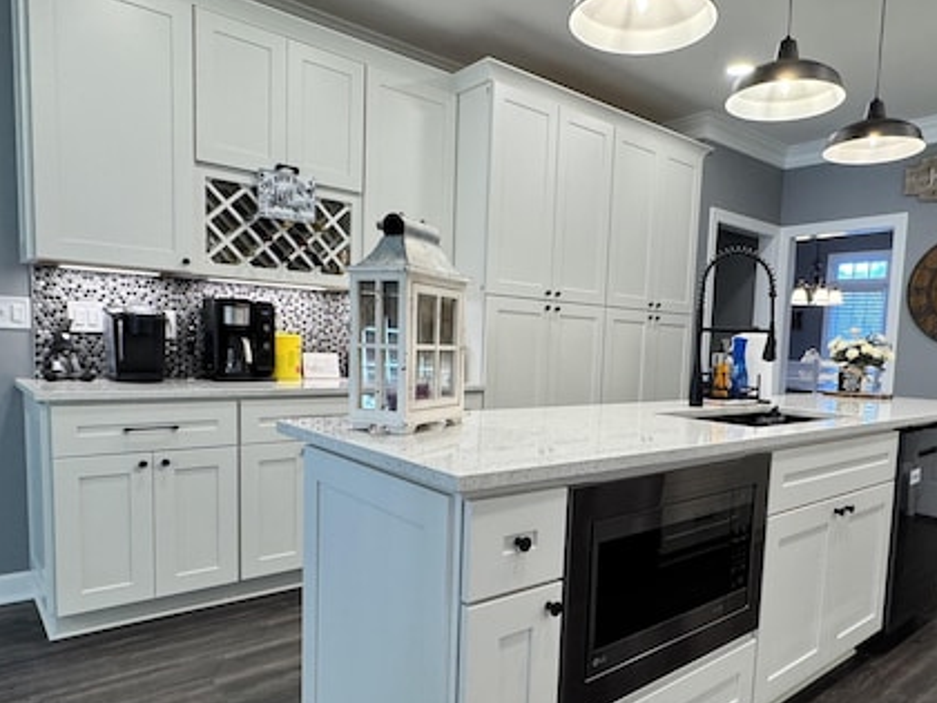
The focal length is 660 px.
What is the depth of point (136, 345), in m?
2.697
